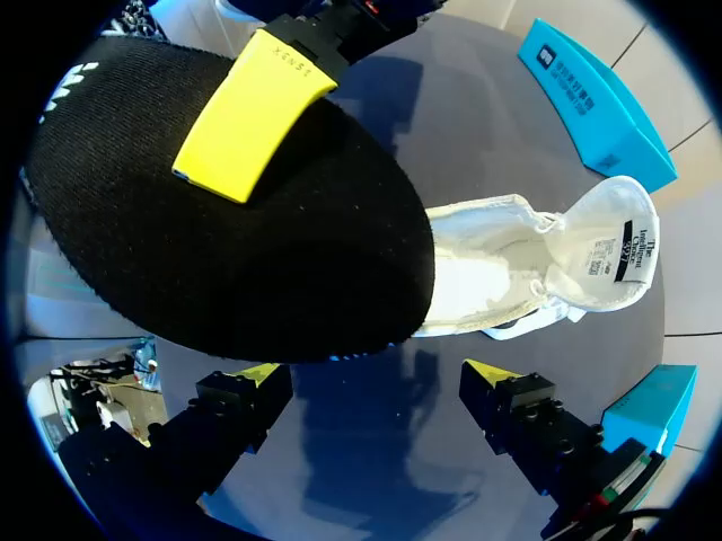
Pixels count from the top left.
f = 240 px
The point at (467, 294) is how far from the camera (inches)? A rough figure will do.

Estimated at 8 in.

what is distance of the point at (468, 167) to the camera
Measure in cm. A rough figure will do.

Roughly 24 cm from the viewpoint.

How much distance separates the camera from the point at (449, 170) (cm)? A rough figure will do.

Its depth is about 23 cm.

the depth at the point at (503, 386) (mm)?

Maybe 73 mm.

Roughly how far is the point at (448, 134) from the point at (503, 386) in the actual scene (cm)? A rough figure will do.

About 28 cm, straight-line.

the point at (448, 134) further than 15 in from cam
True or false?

False

